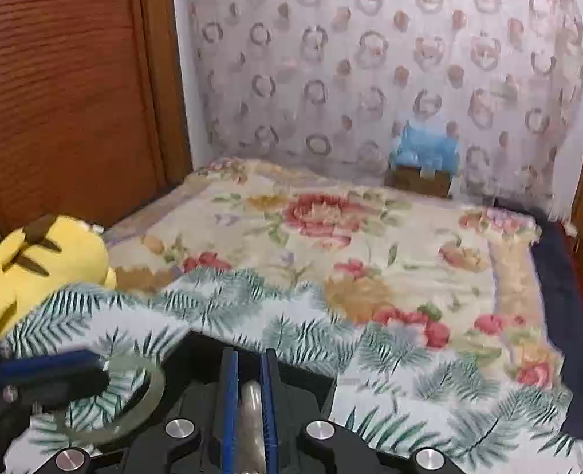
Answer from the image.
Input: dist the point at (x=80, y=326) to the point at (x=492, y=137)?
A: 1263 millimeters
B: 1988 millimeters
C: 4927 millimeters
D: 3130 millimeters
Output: B
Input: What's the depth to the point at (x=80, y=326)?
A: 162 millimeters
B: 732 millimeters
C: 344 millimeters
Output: C
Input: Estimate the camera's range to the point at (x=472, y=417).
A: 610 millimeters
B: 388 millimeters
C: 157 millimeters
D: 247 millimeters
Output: D
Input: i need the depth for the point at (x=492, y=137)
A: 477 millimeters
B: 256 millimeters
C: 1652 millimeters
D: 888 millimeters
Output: C
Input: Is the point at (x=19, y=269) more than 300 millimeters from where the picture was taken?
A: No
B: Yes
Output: B
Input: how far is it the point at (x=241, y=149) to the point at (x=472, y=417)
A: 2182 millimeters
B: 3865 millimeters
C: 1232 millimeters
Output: A
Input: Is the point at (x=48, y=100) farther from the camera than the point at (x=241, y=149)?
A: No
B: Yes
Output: A
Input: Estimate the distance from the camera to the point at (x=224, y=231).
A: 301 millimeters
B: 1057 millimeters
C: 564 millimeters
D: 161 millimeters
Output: B
